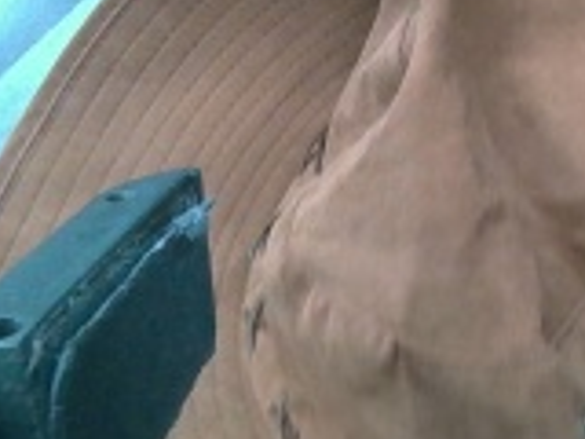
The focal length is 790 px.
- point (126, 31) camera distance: 29.8 cm
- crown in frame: yes
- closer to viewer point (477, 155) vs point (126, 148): point (477, 155)
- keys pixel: not found
